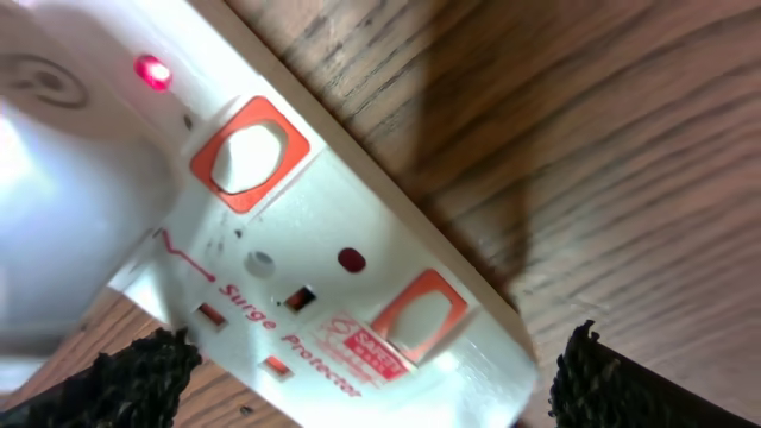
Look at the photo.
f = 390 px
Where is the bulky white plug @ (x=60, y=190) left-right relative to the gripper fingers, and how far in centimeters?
4 cm to the left

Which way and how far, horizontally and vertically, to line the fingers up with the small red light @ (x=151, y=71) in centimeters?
4 cm to the left / 7 cm up

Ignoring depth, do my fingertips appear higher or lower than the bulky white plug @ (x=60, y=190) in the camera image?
lower

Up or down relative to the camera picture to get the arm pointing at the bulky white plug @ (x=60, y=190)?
up

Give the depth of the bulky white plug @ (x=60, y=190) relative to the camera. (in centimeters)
roughly 5 cm

